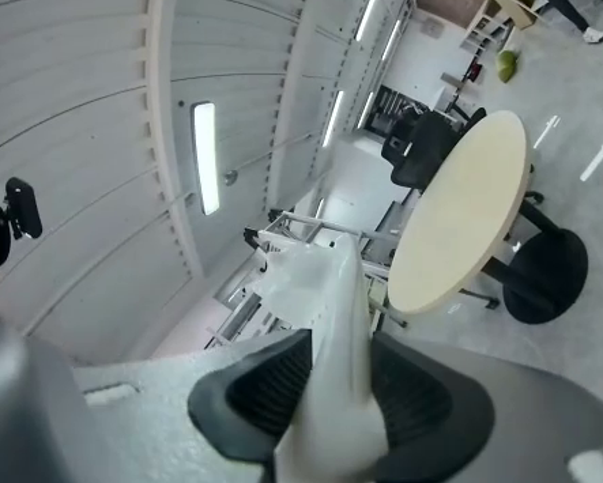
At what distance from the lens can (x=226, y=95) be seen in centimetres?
174.7

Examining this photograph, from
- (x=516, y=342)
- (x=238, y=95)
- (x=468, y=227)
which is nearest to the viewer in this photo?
(x=468, y=227)

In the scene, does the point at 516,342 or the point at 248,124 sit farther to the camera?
the point at 248,124

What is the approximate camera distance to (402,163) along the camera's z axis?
103.8cm

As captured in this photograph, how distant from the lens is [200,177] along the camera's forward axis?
1665 mm

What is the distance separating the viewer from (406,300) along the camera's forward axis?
641 mm

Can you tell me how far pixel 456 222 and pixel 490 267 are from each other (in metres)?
0.22

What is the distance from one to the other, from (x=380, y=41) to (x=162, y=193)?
5600mm

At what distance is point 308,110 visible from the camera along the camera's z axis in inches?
126.11

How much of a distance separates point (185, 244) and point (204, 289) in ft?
3.32

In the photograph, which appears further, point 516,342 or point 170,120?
point 170,120

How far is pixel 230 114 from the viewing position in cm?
194.7

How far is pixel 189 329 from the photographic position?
21.225 ft

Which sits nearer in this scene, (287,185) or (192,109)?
(192,109)

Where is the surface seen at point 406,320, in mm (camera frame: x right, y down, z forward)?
(1085, 862, 1944)

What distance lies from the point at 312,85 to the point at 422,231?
10.400 ft

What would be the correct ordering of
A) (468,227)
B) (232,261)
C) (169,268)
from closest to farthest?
1. (468,227)
2. (169,268)
3. (232,261)

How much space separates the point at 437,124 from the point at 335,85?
355.2 centimetres

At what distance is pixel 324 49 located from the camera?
7.965 ft

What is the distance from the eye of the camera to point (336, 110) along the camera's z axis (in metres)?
3.21

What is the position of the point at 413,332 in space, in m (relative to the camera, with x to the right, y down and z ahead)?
(1.004, 0.870, 1.656)

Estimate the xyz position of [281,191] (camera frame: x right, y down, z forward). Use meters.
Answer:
(-0.407, -0.968, 3.958)

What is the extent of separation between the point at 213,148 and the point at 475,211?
1796 mm
